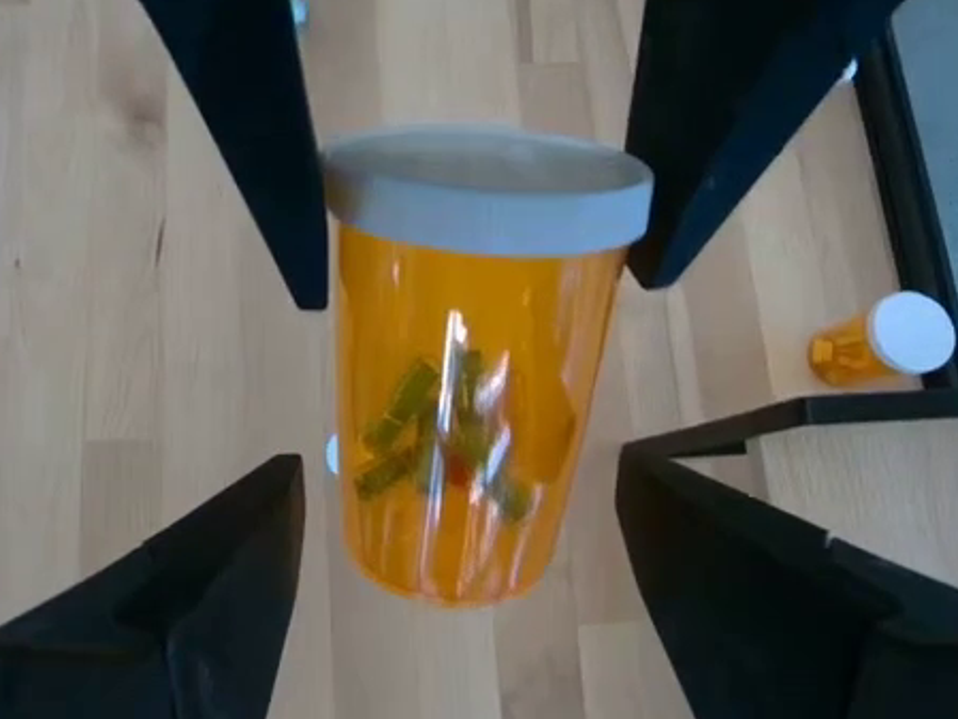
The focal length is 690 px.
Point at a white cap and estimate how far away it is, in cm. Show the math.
Location: (912, 336)
Edges: (869, 332), (954, 332)
Size in the image = 954 − 869 = 85 px
Real size ≈ 4.6 cm
Distance from the camera = focal length × real size / size in the image = 690 × 4.6 / 85 = 37.3 cm
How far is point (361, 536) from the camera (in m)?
0.113
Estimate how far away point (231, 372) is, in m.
0.417
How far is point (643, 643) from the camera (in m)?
0.393
